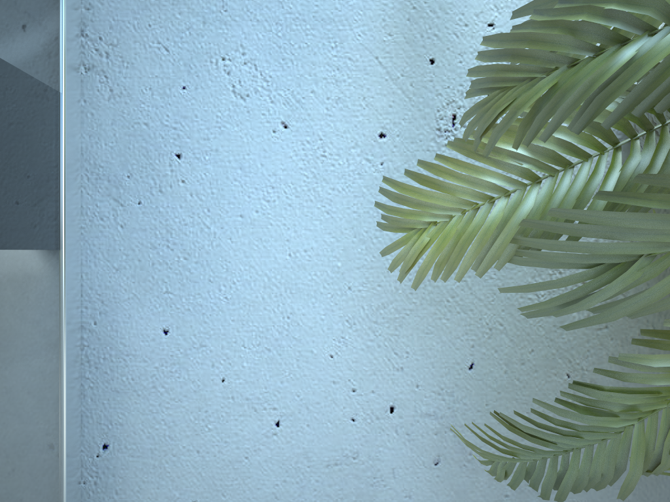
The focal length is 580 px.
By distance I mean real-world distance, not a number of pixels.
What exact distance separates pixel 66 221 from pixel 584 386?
780 mm

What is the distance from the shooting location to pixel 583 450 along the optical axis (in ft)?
3.21

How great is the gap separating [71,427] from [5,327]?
0.84ft

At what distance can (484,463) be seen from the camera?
2.63 ft

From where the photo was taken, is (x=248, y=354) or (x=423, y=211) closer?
(x=423, y=211)

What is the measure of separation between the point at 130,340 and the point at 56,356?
118 millimetres

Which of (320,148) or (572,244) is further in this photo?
(320,148)

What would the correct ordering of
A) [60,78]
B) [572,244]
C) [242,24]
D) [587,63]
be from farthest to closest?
[242,24] → [60,78] → [572,244] → [587,63]

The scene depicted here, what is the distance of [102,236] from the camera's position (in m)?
0.98

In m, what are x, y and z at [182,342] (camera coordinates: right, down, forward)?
(-0.26, 0.15, 0.98)

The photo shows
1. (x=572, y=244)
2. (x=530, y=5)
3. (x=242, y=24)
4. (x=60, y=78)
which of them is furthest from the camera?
(x=242, y=24)

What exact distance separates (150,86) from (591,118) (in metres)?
0.78

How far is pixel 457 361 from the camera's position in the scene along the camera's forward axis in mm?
980

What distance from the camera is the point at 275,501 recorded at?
38.5 inches

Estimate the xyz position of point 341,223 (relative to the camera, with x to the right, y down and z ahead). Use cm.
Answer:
(1, -5, 98)

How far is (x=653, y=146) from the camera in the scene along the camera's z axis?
1.72ft

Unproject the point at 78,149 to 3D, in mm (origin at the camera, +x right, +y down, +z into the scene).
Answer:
(-427, -169, 964)

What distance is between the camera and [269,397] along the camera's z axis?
38.6 inches

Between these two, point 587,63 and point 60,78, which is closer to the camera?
point 587,63

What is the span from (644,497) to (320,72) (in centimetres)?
90

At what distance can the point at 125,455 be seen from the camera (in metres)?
0.98

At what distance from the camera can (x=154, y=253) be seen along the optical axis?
98 cm

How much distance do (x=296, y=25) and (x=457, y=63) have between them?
278 mm
